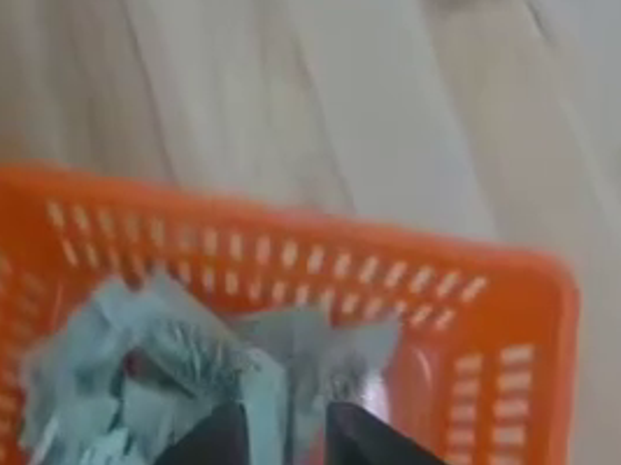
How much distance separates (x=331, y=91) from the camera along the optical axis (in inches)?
10.42

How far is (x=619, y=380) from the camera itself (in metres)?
0.245

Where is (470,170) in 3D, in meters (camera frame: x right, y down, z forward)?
(0.052, -0.020, 0.262)

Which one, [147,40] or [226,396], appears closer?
[226,396]

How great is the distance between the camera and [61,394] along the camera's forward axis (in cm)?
19.0

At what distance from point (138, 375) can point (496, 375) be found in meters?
0.098

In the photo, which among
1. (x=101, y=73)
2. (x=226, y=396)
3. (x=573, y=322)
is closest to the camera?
(x=573, y=322)

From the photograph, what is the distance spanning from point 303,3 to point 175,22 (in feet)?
0.148

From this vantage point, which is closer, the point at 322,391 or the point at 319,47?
the point at 322,391

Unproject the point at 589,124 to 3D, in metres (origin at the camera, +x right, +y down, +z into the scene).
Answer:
(0.092, -0.036, 0.273)

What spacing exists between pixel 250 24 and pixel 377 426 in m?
0.200

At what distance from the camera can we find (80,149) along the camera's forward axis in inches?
9.72

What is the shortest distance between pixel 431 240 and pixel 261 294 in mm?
59

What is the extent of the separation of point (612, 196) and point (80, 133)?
0.581ft

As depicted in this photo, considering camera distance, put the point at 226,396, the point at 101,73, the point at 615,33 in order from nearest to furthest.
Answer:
the point at 226,396 → the point at 101,73 → the point at 615,33

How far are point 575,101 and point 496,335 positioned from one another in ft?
0.338

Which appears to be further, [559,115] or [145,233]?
[559,115]

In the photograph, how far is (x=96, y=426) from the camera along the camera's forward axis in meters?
0.183

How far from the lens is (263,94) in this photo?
262 millimetres

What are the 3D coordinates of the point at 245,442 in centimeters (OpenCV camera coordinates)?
(-0.8, 2.6, 9.0)

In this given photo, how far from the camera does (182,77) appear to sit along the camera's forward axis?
10.23 inches

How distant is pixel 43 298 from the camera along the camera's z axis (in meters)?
0.219

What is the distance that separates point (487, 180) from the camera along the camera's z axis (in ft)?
0.858
